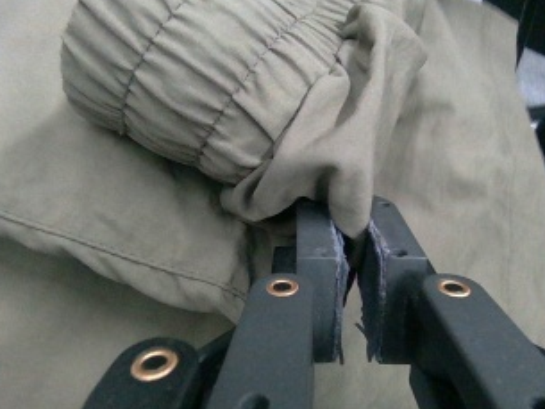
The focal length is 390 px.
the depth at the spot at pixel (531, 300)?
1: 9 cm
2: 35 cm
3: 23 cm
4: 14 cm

4

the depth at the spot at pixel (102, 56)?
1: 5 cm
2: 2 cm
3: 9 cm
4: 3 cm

3

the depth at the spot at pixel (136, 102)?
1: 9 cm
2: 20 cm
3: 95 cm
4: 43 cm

1

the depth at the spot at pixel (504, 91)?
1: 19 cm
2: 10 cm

1

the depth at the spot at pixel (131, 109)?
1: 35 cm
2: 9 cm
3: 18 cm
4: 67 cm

2

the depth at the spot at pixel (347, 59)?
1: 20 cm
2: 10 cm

2

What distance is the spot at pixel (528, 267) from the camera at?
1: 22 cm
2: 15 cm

2

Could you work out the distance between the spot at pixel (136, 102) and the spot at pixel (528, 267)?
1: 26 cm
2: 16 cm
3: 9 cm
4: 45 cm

2

